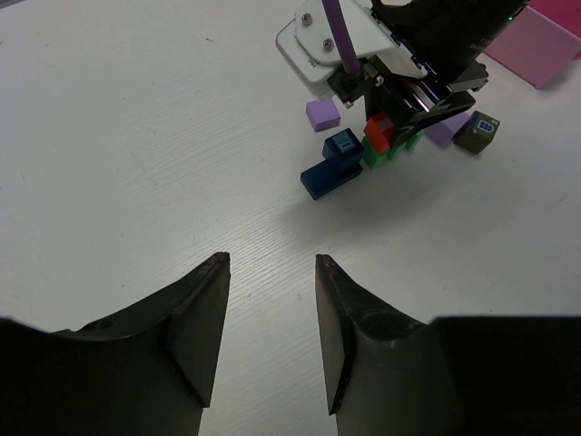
What is the depth value of the point at (244,150)? Roughly is fine. Reply in plain English. The depth is 393 millimeters.
Estimate, in the real 3D scene, the distance from the point at (371,222) to the point at (263,148). Roughly is fine. Reply in plain English. Around 141 millimeters.
Let me know the depth of the point at (263,148). Roughly is fine. Reply in plain English. 394 millimeters, roughly.
